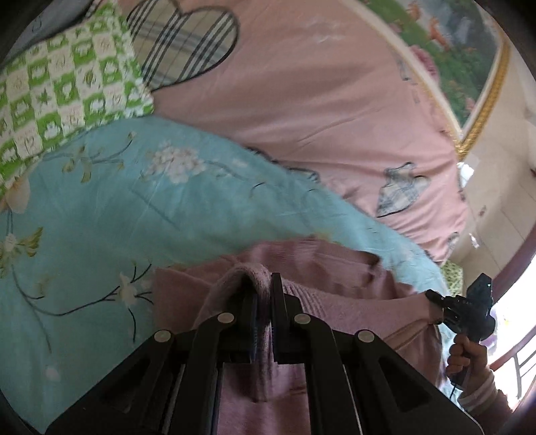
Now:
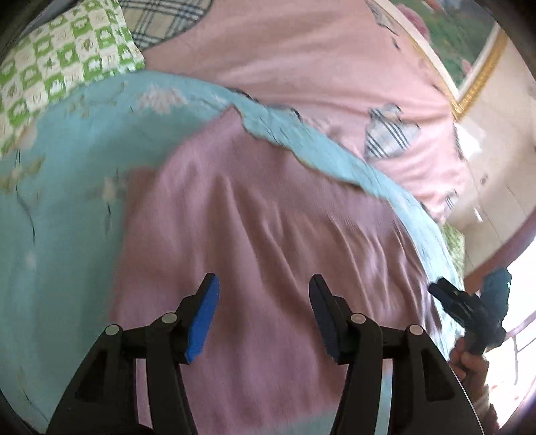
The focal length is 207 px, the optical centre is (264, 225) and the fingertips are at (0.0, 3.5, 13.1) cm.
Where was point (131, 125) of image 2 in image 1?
[143, 196]
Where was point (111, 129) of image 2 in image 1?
[120, 199]
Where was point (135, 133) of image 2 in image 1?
[150, 208]
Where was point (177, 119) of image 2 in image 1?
[195, 191]
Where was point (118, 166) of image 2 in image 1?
[135, 259]
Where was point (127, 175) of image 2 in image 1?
[148, 273]
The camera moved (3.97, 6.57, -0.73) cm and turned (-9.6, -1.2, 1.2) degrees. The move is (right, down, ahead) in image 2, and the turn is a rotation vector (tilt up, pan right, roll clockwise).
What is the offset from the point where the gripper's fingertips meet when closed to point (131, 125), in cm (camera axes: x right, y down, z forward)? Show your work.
Same point in image 1: (143, 196)
Lens distortion: too large to triangulate
Estimated depth ≈ 19.8 cm
Right of the camera ≈ -16.7 cm
Down from the camera ≈ -12.6 cm
From the fingertips = (right, down, depth) - fingertips = (-16.7, -12.6, 19.8) - (0.0, 3.5, 13.1) = (-16.7, -16.1, 6.7) cm
Between the fingers? no
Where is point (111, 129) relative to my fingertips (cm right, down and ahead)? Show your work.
Same point in image 1: (120, 199)
Lens distortion: too large to triangulate
Estimated depth ≈ 18.2 cm
Right of the camera ≈ -18.7 cm
Down from the camera ≈ -11.7 cm
From the fingertips = (right, down, depth) - fingertips = (-18.7, -11.7, 18.2) - (0.0, 3.5, 13.1) = (-18.7, -15.2, 5.1) cm
Between the fingers? no
